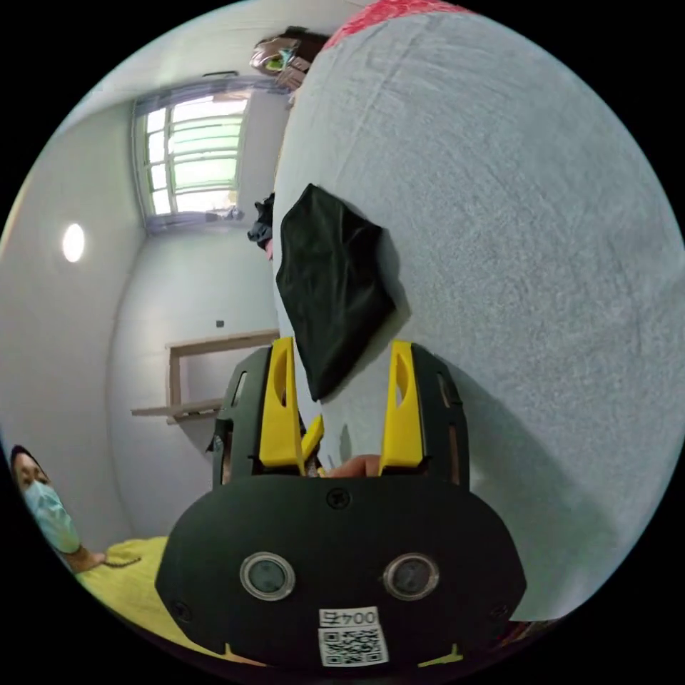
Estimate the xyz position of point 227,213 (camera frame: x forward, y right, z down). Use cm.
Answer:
(337.5, -259.0, -296.0)

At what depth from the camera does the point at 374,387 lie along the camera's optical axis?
0.271 meters

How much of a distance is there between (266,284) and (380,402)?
12.186 feet

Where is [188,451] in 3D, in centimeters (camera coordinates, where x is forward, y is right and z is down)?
(200.9, -216.5, 142.6)

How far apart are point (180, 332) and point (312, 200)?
342.4 cm

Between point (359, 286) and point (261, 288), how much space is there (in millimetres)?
3622

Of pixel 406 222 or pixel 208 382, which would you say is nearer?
pixel 406 222

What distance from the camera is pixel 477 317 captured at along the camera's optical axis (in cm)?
12.8

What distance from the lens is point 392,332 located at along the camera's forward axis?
22.3cm

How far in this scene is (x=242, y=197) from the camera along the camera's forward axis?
10.336 feet

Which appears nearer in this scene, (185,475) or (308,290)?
(308,290)

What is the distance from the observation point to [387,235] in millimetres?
202

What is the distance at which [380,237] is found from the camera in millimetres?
213

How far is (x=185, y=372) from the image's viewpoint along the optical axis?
8.758ft

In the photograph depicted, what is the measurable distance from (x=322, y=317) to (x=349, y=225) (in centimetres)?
18.5

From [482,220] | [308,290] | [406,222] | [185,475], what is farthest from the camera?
[185,475]

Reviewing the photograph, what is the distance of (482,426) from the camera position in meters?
0.129

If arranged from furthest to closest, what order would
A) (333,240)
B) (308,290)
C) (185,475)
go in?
1. (185,475)
2. (308,290)
3. (333,240)

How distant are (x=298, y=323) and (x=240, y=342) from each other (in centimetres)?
292.0

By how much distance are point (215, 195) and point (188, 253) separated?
139.2 cm

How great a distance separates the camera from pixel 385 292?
0.718ft

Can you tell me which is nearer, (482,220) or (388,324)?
(482,220)

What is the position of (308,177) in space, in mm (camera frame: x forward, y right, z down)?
(395, -93, -435)
